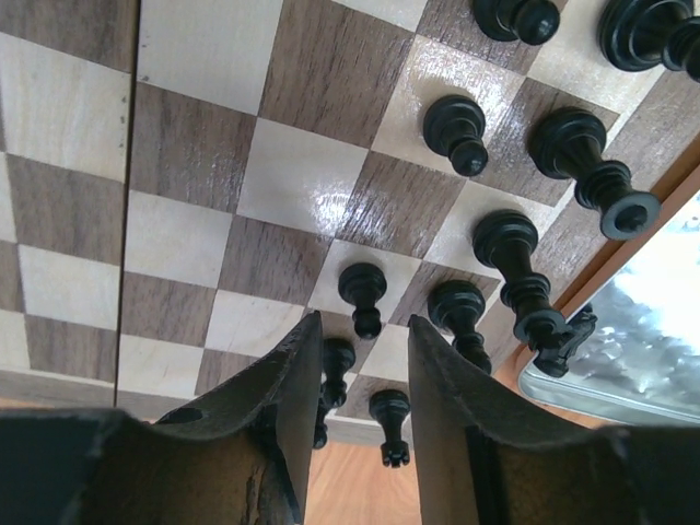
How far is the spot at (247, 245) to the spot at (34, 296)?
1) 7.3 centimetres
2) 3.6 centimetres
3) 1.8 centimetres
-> 1) 7.3 centimetres
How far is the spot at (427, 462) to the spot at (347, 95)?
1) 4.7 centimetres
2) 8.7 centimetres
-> 2) 8.7 centimetres
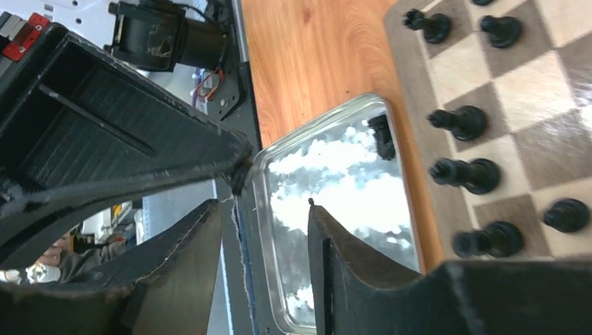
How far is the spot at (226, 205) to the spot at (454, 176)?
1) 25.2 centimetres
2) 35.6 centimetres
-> 2) 35.6 centimetres
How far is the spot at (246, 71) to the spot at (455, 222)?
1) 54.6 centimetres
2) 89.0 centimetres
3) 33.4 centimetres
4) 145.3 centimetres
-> 3) 33.4 centimetres
